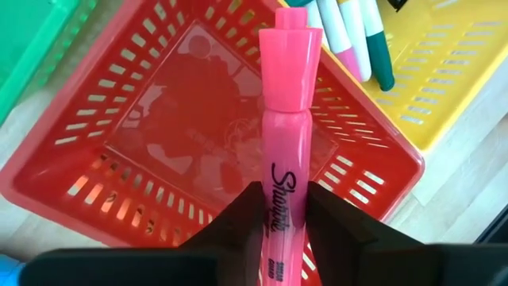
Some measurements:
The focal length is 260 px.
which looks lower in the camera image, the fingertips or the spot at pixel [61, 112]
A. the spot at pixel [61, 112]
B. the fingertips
B
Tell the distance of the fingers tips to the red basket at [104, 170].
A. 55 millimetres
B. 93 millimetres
B
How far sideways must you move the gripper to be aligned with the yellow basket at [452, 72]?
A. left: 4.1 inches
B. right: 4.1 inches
B
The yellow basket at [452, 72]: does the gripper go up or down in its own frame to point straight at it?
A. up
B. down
A
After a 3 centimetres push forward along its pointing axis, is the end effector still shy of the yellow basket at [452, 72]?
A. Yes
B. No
A
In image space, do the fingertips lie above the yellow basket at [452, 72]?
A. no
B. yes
A
